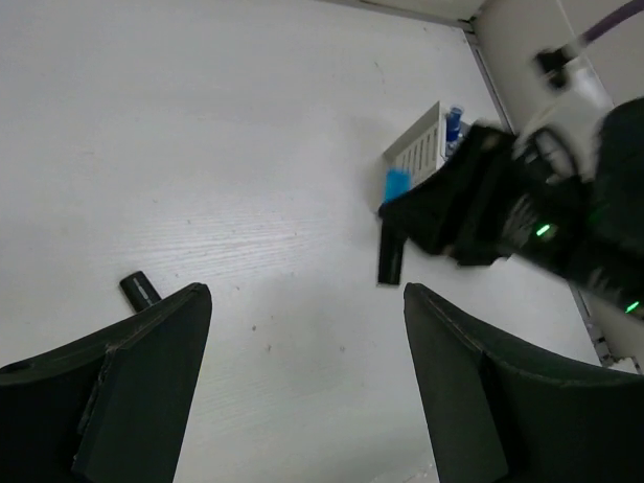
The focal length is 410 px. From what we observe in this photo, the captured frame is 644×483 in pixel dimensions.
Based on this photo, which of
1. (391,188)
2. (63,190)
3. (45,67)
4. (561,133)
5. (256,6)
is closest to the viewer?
(561,133)

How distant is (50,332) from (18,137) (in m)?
0.20

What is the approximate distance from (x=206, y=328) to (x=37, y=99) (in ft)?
1.34

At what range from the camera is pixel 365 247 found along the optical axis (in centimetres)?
53.7

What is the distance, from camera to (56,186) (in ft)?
1.30

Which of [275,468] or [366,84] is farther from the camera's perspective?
[366,84]

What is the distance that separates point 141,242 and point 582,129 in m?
0.39

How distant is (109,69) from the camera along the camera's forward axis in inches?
18.18

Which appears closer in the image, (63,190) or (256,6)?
(63,190)

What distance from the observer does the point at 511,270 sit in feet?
2.13

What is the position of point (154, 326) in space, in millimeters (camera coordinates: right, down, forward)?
(-41, 21, 100)

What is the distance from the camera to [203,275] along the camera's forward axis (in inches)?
17.01

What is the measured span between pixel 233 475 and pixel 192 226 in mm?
252

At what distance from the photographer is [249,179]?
1.622ft

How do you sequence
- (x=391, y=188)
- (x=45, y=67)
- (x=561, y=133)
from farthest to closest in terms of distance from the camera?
1. (x=45, y=67)
2. (x=391, y=188)
3. (x=561, y=133)

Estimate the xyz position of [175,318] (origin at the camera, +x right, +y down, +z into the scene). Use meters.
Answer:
(-0.041, 0.021, 0.113)

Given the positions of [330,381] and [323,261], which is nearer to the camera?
[330,381]

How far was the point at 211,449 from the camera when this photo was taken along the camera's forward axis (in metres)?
0.38

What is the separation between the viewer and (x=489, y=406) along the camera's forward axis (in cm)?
7.6

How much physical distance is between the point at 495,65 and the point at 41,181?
82.4 cm

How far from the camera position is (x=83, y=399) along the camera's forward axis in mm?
70

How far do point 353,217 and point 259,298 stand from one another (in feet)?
0.57

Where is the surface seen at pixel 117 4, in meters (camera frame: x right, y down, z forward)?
(-0.248, -0.288, 0.495)
